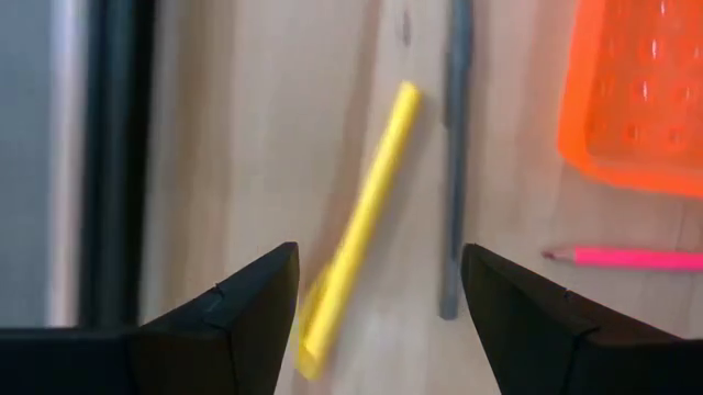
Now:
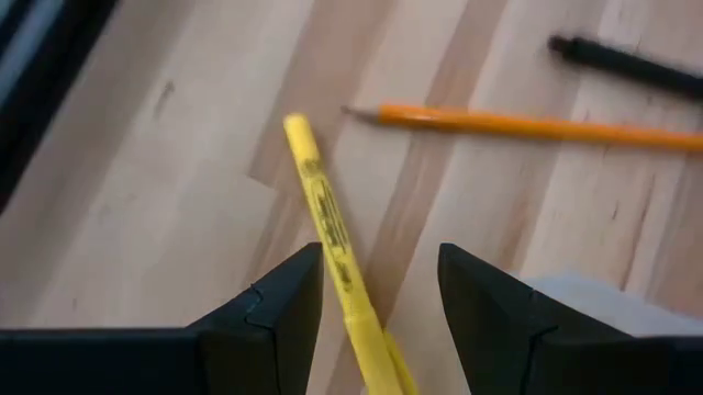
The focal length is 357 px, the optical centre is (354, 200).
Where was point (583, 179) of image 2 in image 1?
out of view
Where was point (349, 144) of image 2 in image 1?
out of view
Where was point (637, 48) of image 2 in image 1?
out of view
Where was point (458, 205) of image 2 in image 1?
out of view
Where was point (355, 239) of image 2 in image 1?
out of view
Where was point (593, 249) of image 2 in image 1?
out of view
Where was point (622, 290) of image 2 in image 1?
out of view
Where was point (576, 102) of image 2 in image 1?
out of view
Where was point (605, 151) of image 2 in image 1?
out of view
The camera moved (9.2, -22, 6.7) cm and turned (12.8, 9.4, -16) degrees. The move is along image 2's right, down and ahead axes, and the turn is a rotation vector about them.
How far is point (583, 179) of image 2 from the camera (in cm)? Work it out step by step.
In image 1: out of view, so can't triangulate
Depth by eye ≈ 15.3 cm
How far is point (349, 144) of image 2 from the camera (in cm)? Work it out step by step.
In image 1: out of view, so can't triangulate
Depth by eye ≈ 14.1 cm
